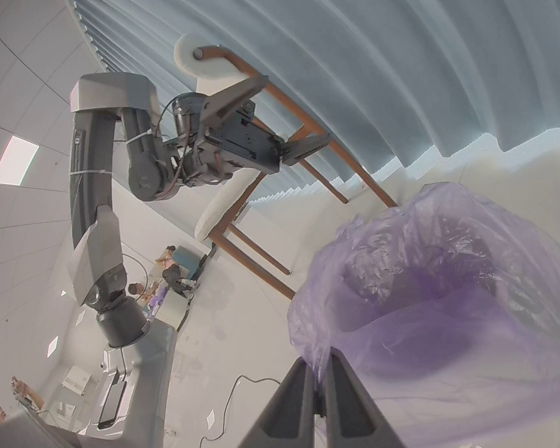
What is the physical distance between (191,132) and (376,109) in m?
0.589

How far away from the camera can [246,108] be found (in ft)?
0.824

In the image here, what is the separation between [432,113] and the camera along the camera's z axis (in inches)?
18.04

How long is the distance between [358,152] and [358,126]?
0.112 meters

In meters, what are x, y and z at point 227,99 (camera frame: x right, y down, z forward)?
(-0.047, -0.105, 0.170)

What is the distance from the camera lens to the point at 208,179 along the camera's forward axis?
28.4 centimetres

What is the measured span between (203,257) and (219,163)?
13.270ft

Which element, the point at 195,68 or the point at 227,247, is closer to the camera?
the point at 195,68

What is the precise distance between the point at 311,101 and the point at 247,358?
108.6 cm

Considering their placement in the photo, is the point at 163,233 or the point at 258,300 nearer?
the point at 258,300

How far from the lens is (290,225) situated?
4.565 ft

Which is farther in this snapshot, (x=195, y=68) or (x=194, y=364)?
(x=194, y=364)

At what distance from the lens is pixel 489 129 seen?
388 mm

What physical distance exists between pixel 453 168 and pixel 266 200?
2.169 m

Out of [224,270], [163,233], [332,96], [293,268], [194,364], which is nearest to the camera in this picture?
[332,96]

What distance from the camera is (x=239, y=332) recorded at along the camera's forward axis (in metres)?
1.073

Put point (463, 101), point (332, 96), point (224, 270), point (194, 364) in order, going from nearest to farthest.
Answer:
point (463, 101) < point (332, 96) < point (194, 364) < point (224, 270)

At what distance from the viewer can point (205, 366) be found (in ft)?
3.846

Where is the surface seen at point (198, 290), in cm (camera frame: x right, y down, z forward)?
(-124.5, 96.2, 306.9)

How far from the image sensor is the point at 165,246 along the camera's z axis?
398.6 cm

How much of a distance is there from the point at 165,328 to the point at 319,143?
41.8 centimetres

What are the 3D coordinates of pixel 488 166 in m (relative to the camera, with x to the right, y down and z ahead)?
(0.547, -0.176, 0.396)

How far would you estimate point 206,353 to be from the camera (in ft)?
4.251
